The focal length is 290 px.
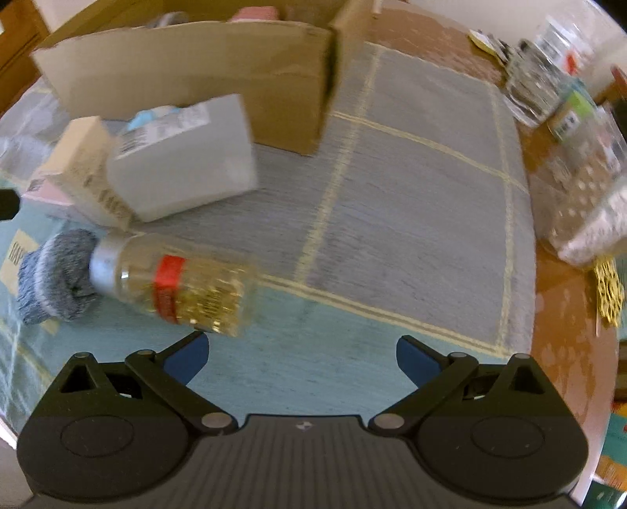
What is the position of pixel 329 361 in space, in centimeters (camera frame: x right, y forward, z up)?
(1.4, 16.0, -5.2)

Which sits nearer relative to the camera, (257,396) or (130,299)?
(130,299)

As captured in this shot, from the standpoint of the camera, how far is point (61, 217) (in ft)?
0.57

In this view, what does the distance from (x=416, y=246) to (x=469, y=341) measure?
0.07 metres

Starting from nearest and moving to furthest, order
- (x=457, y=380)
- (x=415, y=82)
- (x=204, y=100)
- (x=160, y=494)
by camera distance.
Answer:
1. (x=160, y=494)
2. (x=457, y=380)
3. (x=204, y=100)
4. (x=415, y=82)

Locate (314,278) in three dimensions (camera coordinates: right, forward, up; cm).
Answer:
(0.6, 17.4, -0.5)

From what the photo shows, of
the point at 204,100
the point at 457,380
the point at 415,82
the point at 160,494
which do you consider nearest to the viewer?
the point at 160,494

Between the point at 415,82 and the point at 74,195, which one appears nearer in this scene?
the point at 74,195

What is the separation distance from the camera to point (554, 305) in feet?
0.58

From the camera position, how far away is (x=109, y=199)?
156 millimetres

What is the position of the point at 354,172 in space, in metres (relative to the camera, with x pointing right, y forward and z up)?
(0.036, 0.200, 0.070)

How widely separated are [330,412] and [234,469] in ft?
0.40

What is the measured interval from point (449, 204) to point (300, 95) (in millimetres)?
132

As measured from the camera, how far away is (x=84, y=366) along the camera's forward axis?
0.07 m

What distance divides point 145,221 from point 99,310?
0.227ft

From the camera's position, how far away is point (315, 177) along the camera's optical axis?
0.20 meters

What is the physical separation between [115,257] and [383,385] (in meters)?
0.16

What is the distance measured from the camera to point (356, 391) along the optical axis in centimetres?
15.4

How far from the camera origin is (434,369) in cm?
9.1

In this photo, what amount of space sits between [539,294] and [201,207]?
10.47 inches

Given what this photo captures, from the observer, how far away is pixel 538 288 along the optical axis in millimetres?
180

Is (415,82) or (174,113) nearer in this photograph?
(174,113)

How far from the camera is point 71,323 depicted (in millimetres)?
154
